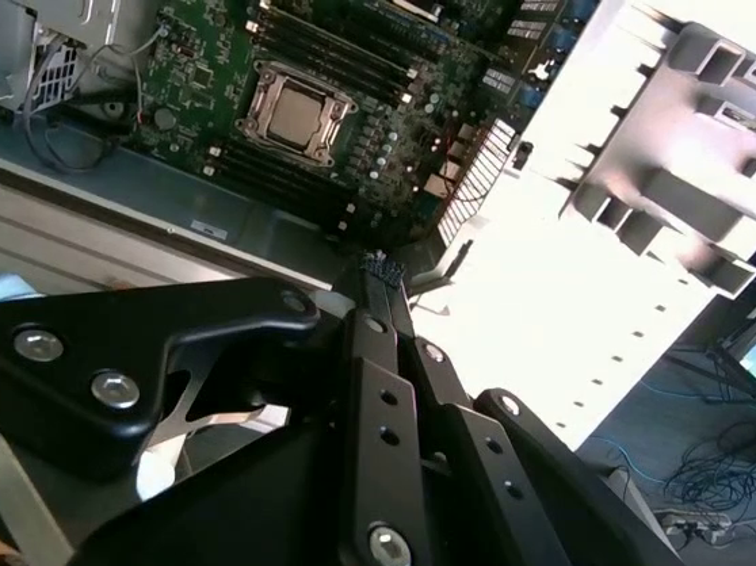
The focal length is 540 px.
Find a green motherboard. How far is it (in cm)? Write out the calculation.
Location: (324, 109)
Opposite edges: (153, 50), (480, 132)
Span in pixels = √((480 − 153)² + (132 − 50)²) = 337 px
Physical span ≈ 30.8 cm
Depth = focal length × physical span ÷ span in pixels = 540 × 30.8 ÷ 337 = 49.4 cm
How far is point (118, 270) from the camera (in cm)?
61.9
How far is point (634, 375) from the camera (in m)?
0.68
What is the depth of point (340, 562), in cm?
6.1
